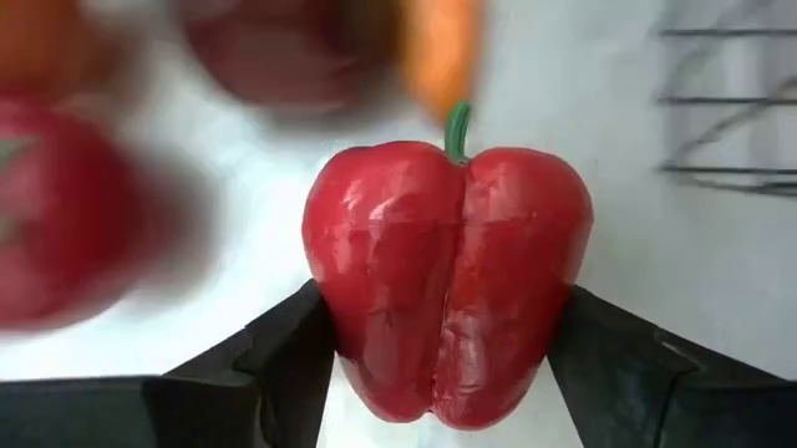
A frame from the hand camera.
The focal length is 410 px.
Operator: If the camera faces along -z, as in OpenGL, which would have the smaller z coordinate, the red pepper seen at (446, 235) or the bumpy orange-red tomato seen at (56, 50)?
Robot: The bumpy orange-red tomato.
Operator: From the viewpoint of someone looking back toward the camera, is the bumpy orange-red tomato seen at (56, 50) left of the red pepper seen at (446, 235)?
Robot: No.
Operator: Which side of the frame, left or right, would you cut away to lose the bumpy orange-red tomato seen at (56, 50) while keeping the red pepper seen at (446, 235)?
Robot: Left.
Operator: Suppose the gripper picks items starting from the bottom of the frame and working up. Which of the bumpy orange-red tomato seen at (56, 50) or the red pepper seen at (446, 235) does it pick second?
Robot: The bumpy orange-red tomato.
